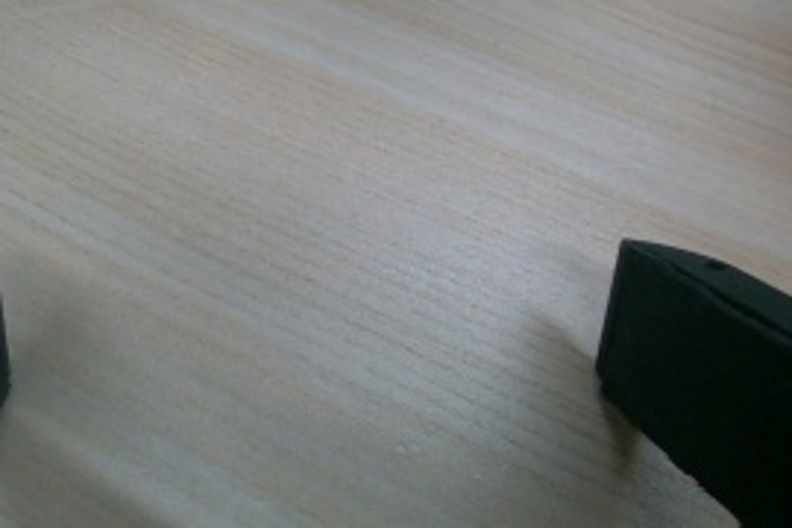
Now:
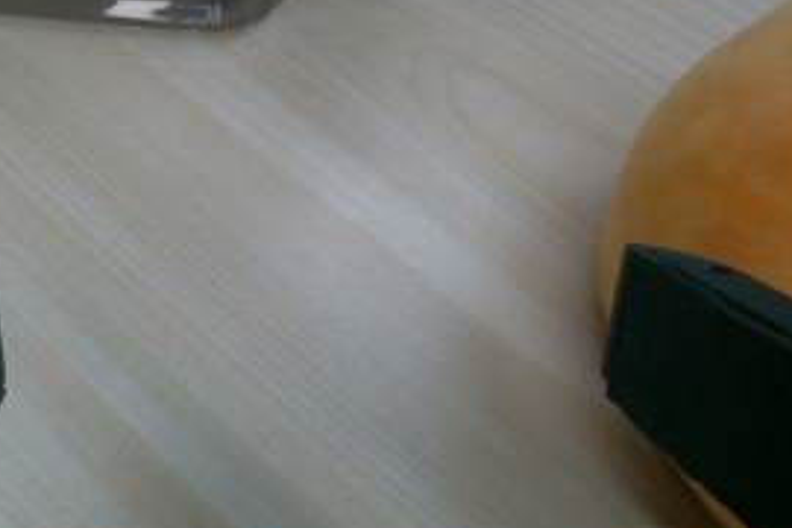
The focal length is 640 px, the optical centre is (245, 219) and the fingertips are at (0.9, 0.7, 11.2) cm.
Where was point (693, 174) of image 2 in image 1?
out of view
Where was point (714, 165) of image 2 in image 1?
out of view
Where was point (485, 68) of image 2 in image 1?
out of view
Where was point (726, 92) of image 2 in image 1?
out of view
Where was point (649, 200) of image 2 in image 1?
out of view
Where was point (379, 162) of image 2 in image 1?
[520, 58]
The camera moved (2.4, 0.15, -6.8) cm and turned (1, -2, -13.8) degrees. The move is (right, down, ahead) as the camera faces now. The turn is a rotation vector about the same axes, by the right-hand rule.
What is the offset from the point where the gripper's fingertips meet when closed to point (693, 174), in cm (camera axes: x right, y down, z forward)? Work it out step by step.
In image 1: out of view, so can't triangulate
Depth ~ 12.1 cm
Right of the camera = (x - centre x) * depth / focal length = (693 - 245) * 12.1 / 640 = 8.5 cm
Down from the camera = (y - centre y) * depth / focal length = (174 - 219) * 12.1 / 640 = -0.9 cm
From the fingertips = (right, down, depth) - fingertips = (8.5, -0.9, 12.1) - (0.9, 0.7, 11.2) = (7.6, -1.6, 0.9) cm
If I closed now, would that point be between the fingertips? no
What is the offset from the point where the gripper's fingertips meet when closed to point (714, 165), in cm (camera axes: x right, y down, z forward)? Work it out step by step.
In image 1: out of view, so can't triangulate
Depth ~ 11.8 cm
Right of the camera = (x - centre x) * depth / focal length = (714 - 245) * 11.8 / 640 = 8.6 cm
Down from the camera = (y - centre y) * depth / focal length = (165 - 219) * 11.8 / 640 = -1.0 cm
From the fingertips = (right, down, depth) - fingertips = (8.6, -1.0, 11.8) - (0.9, 0.7, 11.2) = (7.7, -1.7, 0.6) cm
If I closed now, would that point be between the fingertips? no
